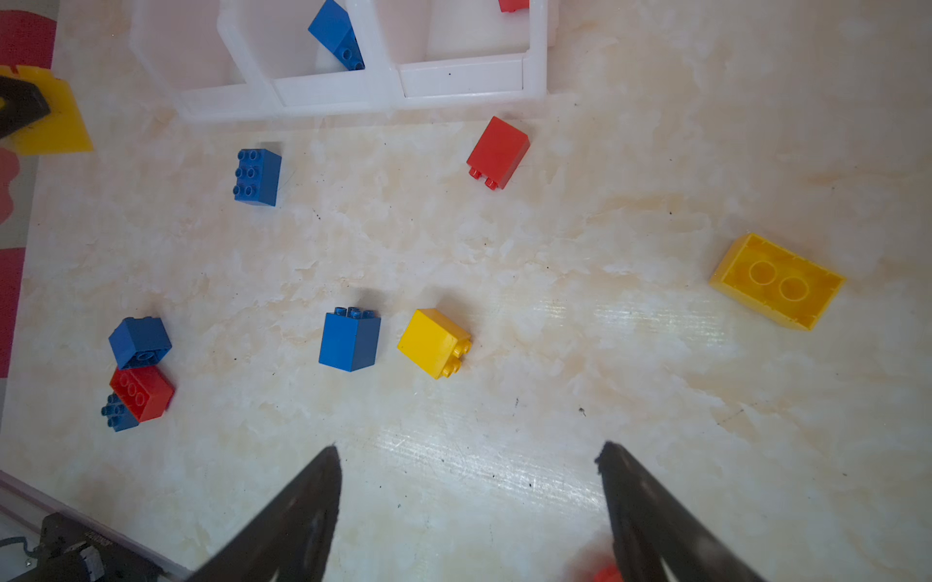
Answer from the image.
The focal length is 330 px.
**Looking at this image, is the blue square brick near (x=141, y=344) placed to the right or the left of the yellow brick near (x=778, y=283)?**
left

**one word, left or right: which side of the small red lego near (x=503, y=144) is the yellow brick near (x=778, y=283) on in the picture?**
right

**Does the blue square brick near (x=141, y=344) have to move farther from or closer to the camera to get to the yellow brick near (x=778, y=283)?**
closer

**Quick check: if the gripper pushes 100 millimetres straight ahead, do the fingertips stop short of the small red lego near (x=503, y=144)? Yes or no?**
yes

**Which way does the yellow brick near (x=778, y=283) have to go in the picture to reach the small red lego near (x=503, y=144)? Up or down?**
up

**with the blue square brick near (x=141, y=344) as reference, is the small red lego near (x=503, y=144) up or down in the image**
up

